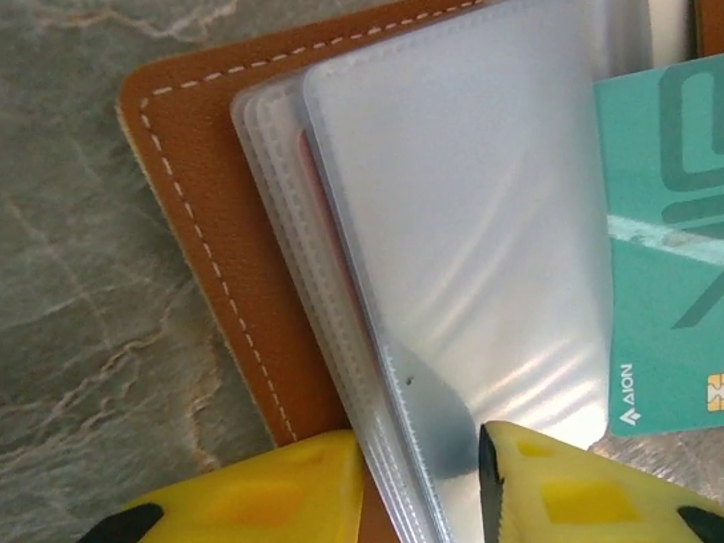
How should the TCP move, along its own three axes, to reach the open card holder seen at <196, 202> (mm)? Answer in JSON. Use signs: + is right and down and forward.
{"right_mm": -31, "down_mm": -48, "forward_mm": -3}
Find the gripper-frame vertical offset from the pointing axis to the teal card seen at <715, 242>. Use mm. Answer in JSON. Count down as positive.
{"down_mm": -30}
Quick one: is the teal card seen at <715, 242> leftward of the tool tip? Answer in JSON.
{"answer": false}
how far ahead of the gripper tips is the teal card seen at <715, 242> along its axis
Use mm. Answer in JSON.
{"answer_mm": 25}
